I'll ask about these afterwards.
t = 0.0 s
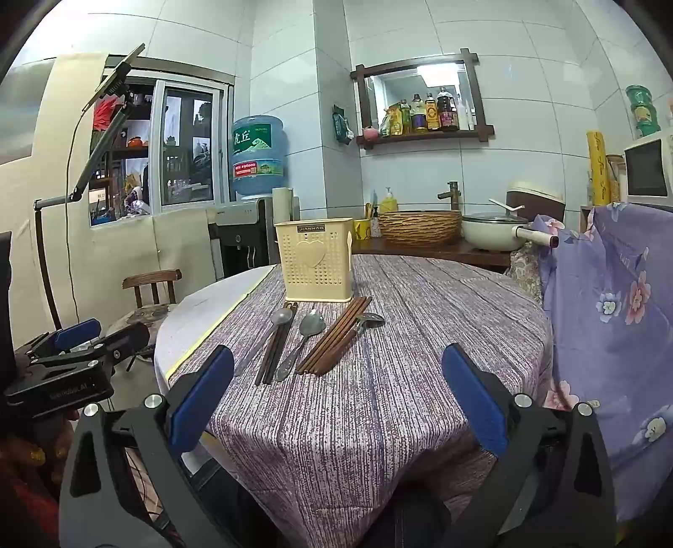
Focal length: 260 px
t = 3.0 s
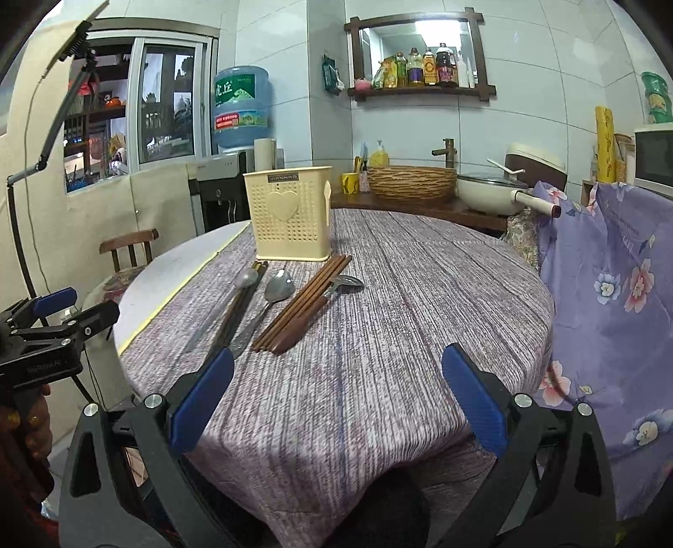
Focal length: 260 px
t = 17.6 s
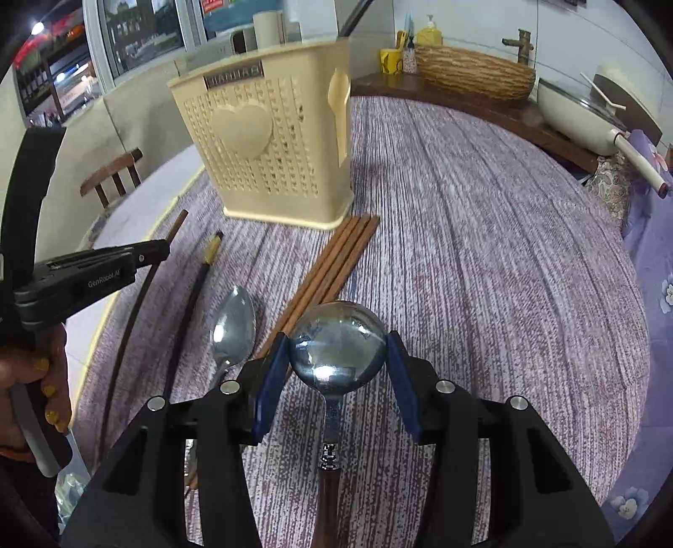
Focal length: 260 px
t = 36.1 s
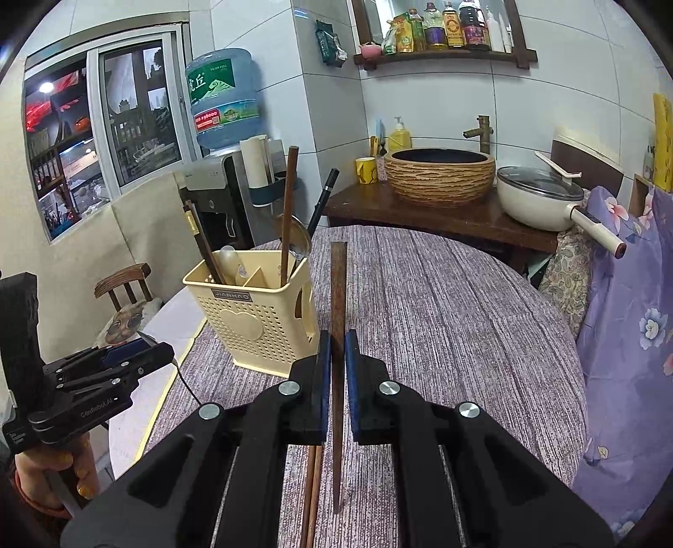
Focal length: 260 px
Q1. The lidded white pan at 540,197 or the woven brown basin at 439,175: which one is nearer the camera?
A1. lidded white pan

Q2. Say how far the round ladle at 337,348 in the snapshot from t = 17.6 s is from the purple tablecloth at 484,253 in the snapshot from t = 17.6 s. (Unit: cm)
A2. 16.0

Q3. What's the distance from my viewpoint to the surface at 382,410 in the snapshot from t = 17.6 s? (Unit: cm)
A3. 13.2

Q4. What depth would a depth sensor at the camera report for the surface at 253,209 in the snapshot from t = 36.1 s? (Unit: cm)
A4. 86.6

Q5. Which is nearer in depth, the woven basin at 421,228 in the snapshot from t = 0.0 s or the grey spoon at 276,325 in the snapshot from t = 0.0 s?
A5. grey spoon

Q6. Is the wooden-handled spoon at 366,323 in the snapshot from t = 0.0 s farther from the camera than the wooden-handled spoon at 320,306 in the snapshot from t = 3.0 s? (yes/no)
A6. Yes.

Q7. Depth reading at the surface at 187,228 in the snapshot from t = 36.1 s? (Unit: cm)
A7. 96.8

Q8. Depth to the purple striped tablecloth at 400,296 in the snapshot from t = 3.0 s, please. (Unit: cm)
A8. 31.9

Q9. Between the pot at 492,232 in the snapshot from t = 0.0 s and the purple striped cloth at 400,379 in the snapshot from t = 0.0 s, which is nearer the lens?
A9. purple striped cloth

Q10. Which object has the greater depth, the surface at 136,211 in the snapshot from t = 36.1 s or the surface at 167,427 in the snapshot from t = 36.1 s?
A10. surface at 136,211 in the snapshot from t = 36.1 s

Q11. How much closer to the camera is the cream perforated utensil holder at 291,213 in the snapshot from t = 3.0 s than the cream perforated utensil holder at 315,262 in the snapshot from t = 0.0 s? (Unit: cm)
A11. 7.3

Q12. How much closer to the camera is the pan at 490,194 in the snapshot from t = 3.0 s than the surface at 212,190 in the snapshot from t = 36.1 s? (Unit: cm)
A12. 11.2

